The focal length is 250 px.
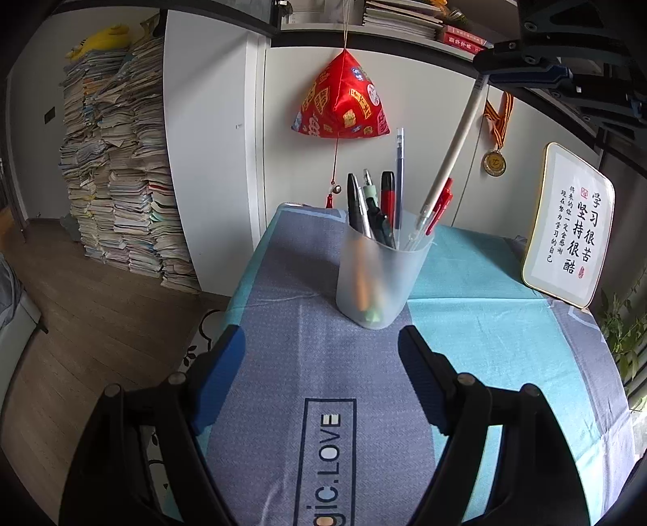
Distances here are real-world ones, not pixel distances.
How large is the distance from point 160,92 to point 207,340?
80.2cm

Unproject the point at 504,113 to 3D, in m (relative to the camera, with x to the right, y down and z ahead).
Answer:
(0.437, -0.367, 0.401)

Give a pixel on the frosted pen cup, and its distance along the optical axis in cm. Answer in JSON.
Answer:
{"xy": [380, 278], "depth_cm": 19.3}

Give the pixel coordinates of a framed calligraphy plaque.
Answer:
(570,226)

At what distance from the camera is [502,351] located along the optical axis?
0.686 feet

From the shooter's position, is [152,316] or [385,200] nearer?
[385,200]

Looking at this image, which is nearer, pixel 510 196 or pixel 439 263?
pixel 439 263

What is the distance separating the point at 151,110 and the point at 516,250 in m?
0.98

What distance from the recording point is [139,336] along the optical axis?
0.71 m

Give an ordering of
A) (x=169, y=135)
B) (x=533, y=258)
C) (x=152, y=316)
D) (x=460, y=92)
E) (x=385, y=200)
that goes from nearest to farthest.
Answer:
(x=385, y=200)
(x=533, y=258)
(x=460, y=92)
(x=169, y=135)
(x=152, y=316)

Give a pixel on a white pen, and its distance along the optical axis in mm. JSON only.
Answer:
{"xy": [452, 158], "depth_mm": 151}

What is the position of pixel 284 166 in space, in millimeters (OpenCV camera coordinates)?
(-102, -245, 580)

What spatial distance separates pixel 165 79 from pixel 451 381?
0.72 metres

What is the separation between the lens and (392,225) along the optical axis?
0.22m

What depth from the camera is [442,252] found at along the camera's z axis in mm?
342

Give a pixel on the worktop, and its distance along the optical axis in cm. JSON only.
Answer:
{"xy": [485, 323], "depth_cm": 23.9}

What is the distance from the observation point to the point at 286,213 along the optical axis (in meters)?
0.39

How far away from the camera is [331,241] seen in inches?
13.21

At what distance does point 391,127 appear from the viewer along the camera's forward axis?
0.49 m

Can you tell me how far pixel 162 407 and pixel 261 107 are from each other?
1.988 feet

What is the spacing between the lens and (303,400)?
0.17 metres
